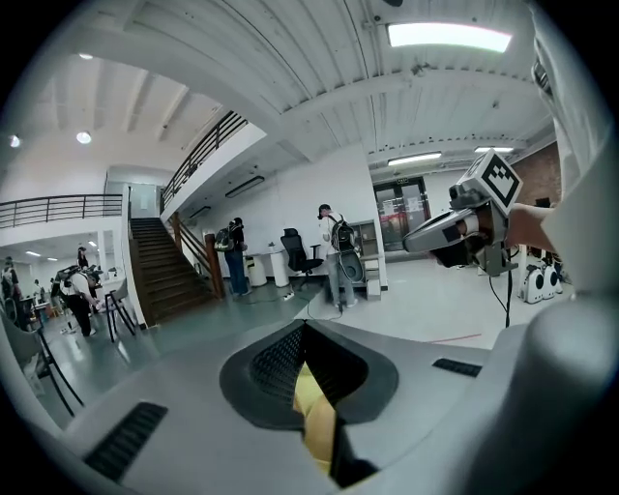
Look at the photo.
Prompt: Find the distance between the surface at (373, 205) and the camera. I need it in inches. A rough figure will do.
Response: Maybe 95 in.

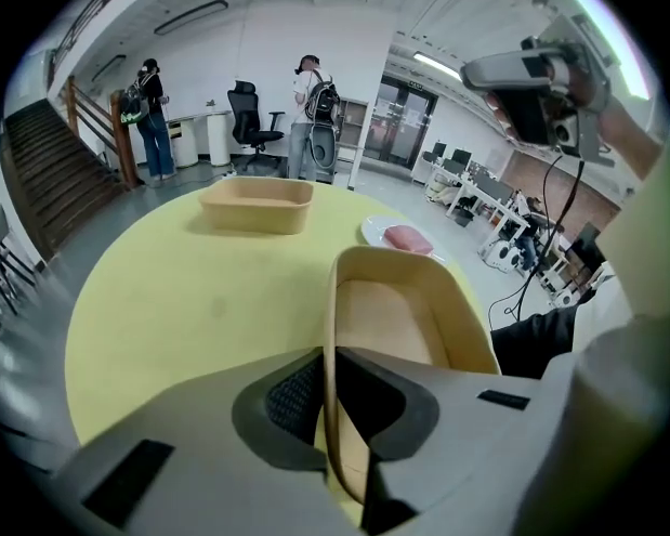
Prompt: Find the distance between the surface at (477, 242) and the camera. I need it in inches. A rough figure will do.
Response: Maybe 86 in.

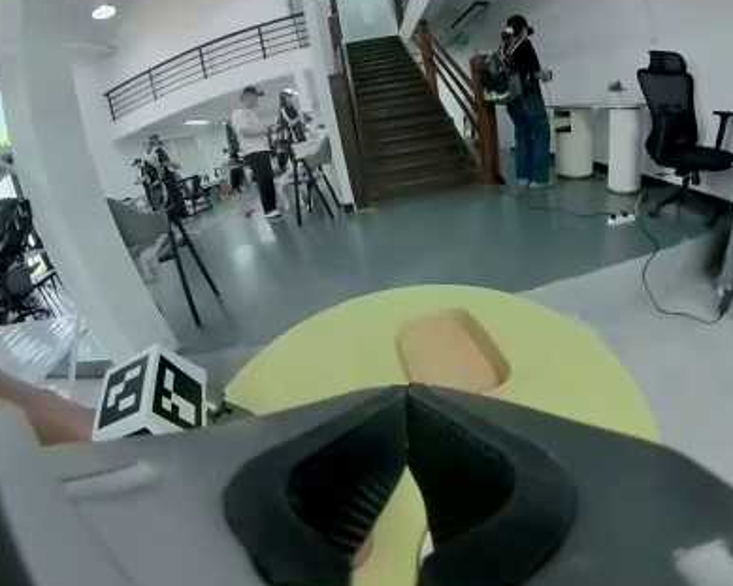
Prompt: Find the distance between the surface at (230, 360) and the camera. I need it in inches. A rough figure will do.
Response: Maybe 48 in.

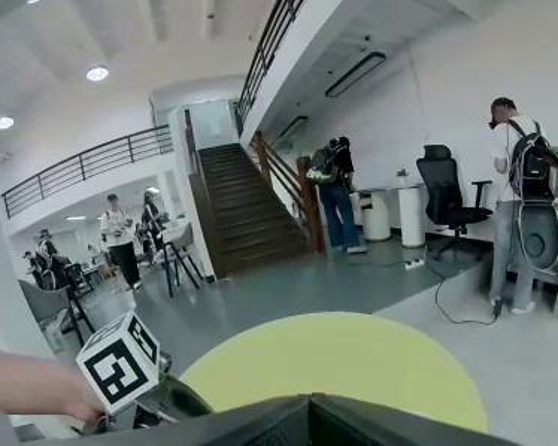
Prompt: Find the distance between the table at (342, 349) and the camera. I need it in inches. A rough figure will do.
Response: Maybe 16 in.

